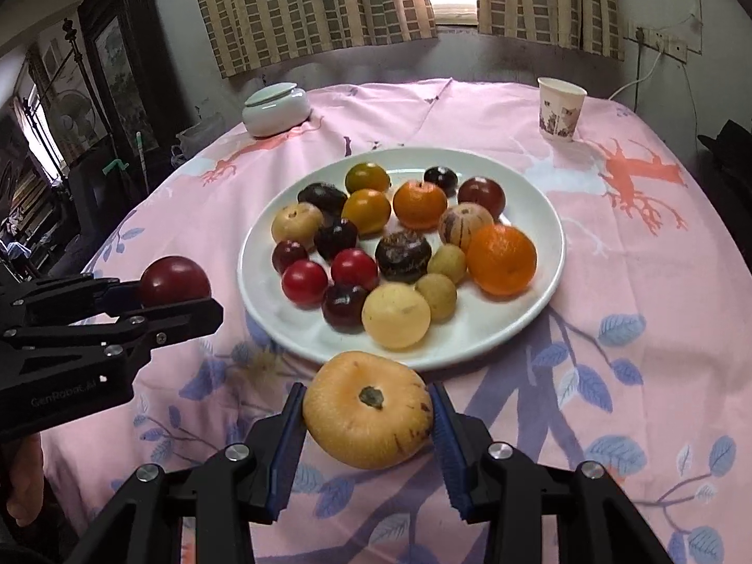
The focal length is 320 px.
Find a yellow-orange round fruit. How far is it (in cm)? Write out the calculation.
Location: (368, 408)
Edges: (305, 393), (430, 431)
Span in pixels = √((430 − 305)² + (431 − 393)²) = 131 px
Actual span ≈ 4.5 cm
Depth = focal length × actual span ÷ span in pixels = 320 × 4.5 ÷ 131 = 11.0 cm
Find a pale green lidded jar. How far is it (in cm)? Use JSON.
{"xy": [275, 109], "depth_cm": 49.3}
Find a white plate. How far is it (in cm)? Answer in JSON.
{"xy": [536, 303], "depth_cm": 16.7}
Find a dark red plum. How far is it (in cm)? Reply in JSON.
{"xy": [175, 280], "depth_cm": 13.3}
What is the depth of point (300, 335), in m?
0.208
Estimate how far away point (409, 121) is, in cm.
44.7
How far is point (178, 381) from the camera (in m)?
0.219
